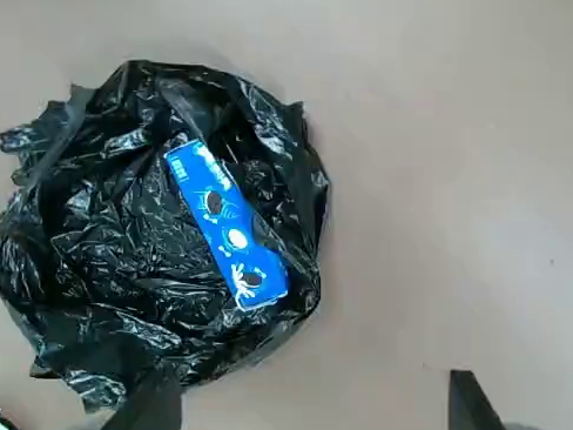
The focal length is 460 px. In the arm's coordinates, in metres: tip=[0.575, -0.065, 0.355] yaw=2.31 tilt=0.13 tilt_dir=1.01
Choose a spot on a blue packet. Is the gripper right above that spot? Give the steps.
Blue packet: pixel (251, 268)
Spot straight below the gripper: (327, 198)
Error right in the picture ≈ -0.076 m
Error up in the picture ≈ -0.062 m
Picture right, in the arm's axes = (cos(yaw), sin(yaw)) = (cos(2.31), sin(2.31)) = (-0.674, 0.739)
Picture up, in the arm's axes = (-sin(yaw), cos(yaw)) = (-0.739, -0.674)
Move = error right × picture right + error up × picture up = -0.076 × (-0.674, 0.739) + (-0.062) × (-0.739, -0.674) = (0.097, -0.014) m
Goal = tip + move = (0.575, -0.065) + (0.097, -0.014) = (0.672, -0.079) m
Distance to move = √(0.097² + (-0.014)²) = 0.098 m
Lined up (within 0.02 m)? 0.098 ≥ 0.02, so no
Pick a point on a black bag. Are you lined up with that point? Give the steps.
Black bag: pixel (110, 283)
Spot straight below the gripper: (327, 198)
Error right in the picture ≈ -0.250 m
Error up in the picture ≈ -0.099 m
Picture right, in the arm's axes = (cos(yaw), sin(yaw)) = (cos(2.31), sin(2.31)) = (-0.674, 0.739)
Picture up, in the arm's axes = (-sin(yaw), cos(yaw)) = (-0.739, -0.674)
Move = error right × picture right + error up × picture up = -0.250 × (-0.674, 0.739) + (-0.099) × (-0.739, -0.674) = (0.242, -0.118) m
Goal = tip + move = (0.575, -0.065) + (0.242, -0.118) = (0.817, -0.183) m
Distance to move = √(0.242² + (-0.118)²) = 0.269 m
Lined up (within 0.02 m)? 0.269 ≥ 0.02, so no
